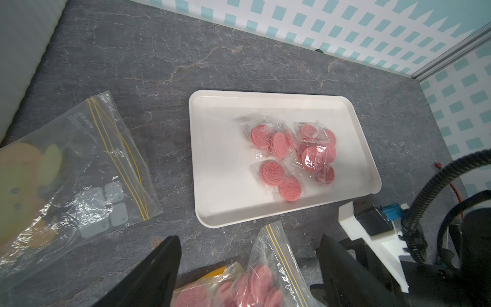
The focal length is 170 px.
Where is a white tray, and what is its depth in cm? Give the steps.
Position in the image: (232, 199)
Opposite edges: (265, 93), (291, 211)
Size in pixels = sqrt((291 - 265)^2 + (211 - 93)^2) = 121 px
Real size ≈ 22.5 cm
Depth = focal length * real size / size in pixels = 170 * 22.5 / 121 = 31.6 cm
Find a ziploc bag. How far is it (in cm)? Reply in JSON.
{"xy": [77, 188], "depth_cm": 23.7}
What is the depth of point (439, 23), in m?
0.487
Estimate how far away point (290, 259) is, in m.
0.253
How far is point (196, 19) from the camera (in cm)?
40.2
